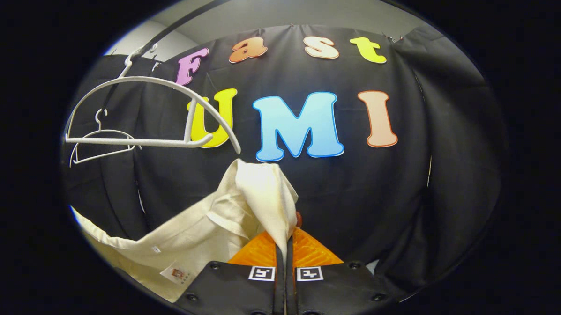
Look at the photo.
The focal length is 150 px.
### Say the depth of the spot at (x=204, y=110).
671 millimeters

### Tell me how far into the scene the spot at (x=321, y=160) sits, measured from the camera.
596 millimeters

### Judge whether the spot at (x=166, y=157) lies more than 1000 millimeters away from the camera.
no

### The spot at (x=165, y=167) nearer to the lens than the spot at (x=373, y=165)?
no

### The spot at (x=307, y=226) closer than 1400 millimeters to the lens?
yes

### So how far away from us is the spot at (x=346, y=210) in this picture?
607 millimeters

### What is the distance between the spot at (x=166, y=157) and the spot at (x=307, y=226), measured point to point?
873 millimeters

